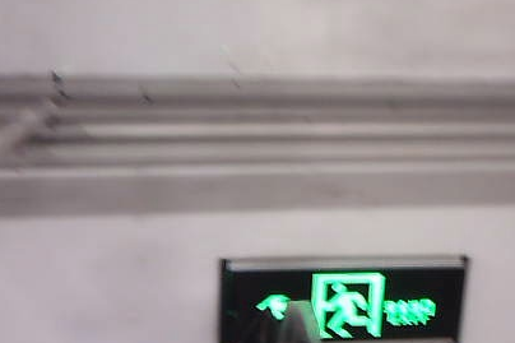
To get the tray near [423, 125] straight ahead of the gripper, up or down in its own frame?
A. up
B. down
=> B.
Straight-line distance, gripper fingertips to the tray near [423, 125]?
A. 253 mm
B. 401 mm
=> B.
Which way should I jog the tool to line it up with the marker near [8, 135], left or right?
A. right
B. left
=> B.
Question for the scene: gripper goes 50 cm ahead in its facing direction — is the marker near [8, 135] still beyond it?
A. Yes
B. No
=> B.
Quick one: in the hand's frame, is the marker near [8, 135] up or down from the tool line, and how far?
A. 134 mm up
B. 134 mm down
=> B.
